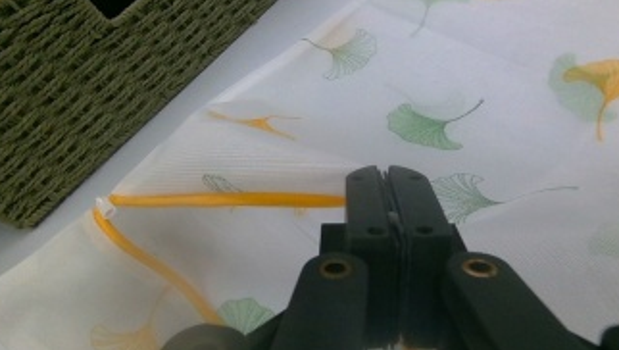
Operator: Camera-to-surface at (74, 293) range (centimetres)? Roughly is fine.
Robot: 28
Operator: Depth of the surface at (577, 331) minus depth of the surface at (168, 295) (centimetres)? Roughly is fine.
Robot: -8
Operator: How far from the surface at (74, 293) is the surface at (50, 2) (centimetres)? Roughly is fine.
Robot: 18
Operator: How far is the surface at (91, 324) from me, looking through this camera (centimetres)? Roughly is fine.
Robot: 26
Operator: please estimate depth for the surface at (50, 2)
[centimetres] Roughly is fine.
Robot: 28
